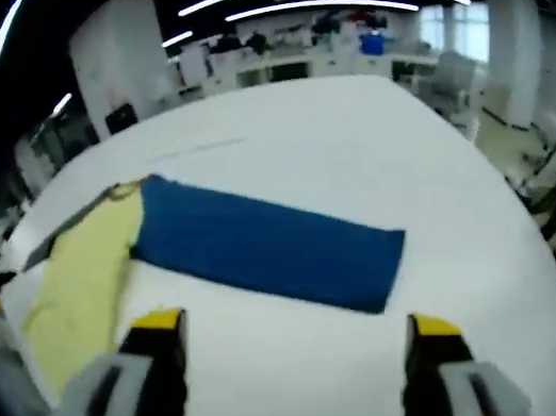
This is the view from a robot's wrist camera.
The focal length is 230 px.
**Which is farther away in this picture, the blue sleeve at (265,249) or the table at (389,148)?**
Looks like the table.

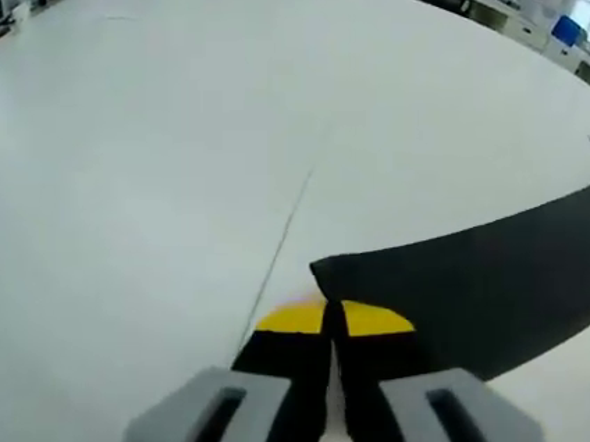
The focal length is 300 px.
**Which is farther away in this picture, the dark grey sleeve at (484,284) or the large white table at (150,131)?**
Looks like the large white table.

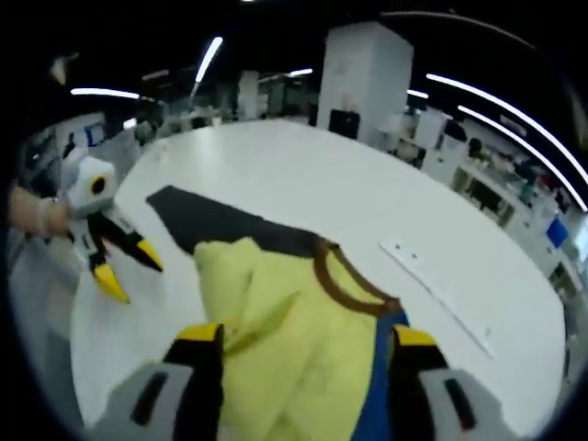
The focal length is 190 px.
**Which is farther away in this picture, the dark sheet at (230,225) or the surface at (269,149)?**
Looks like the surface at (269,149).

